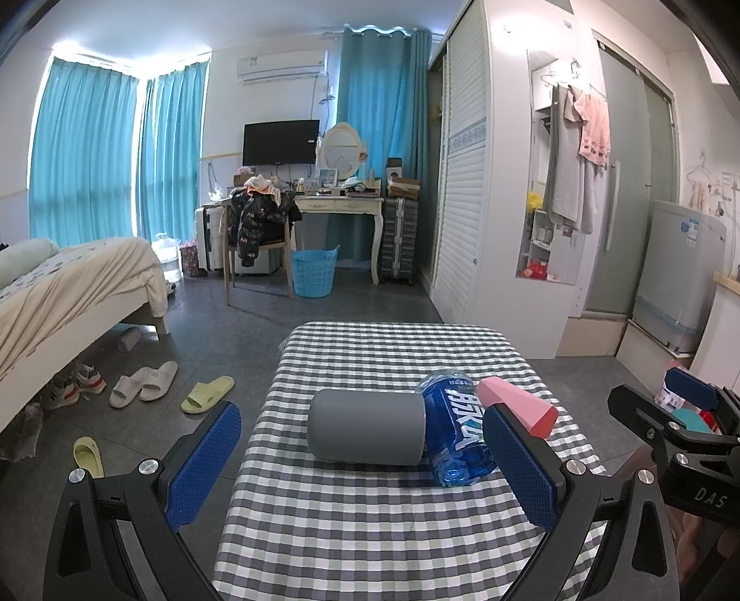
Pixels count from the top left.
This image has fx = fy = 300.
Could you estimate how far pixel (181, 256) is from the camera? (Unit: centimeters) About 241.8 centimeters from the camera.
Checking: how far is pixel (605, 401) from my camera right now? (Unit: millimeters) 1049 millimeters.
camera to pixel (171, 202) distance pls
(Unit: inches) That's 105.1 inches.
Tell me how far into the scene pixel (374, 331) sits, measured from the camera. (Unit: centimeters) I'd say 52.3 centimeters.
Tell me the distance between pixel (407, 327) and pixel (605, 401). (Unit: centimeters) I'd say 128.5 centimeters.
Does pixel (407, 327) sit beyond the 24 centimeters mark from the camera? yes
